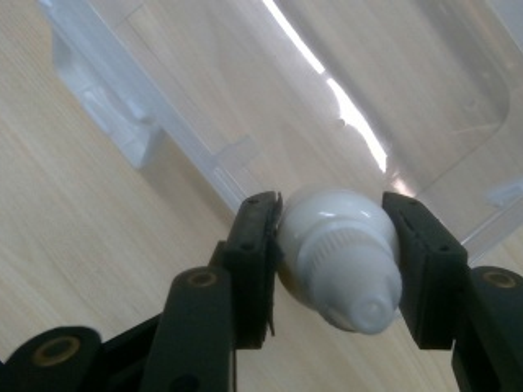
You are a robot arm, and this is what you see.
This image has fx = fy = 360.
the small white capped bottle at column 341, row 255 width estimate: 2.7 cm
